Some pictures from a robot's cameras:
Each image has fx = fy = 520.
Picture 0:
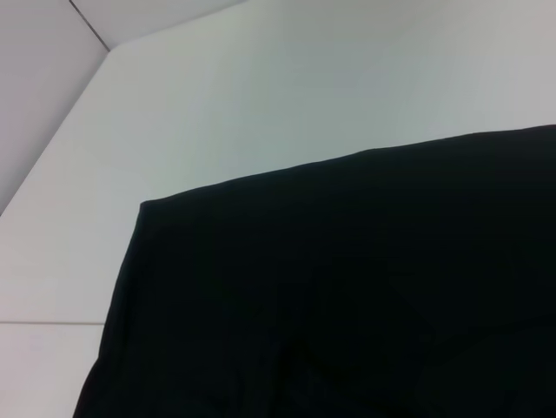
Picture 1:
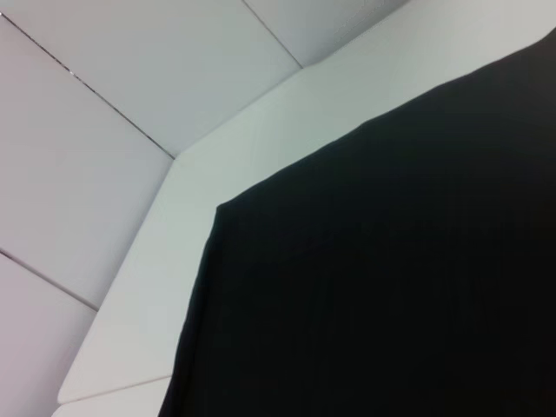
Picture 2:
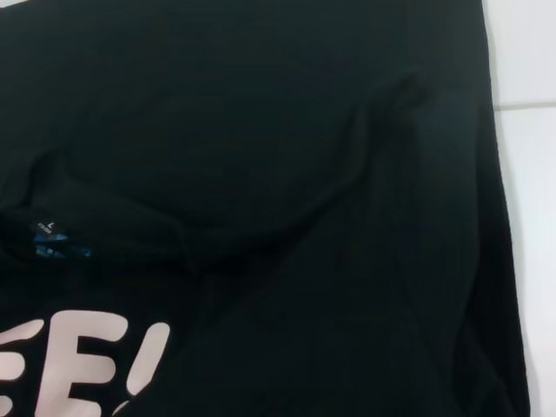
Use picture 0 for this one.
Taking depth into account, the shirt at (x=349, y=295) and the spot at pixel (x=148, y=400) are 19.3cm apart.
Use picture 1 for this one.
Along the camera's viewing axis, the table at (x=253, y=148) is 91.2cm out.
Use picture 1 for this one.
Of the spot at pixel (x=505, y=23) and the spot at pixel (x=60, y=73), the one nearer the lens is the spot at pixel (x=505, y=23).
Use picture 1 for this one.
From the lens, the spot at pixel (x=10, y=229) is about 89.1cm away.
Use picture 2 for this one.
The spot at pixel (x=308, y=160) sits 29.6cm from the camera.
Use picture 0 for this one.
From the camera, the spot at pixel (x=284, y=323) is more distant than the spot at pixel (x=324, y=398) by 5.9cm.
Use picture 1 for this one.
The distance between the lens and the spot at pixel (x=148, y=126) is 115.8cm.
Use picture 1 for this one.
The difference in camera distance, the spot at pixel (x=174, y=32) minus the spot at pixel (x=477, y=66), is 40.4cm.
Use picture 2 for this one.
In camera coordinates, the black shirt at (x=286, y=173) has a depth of 29.4cm.
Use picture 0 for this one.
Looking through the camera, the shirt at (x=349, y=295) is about 42.7cm away.
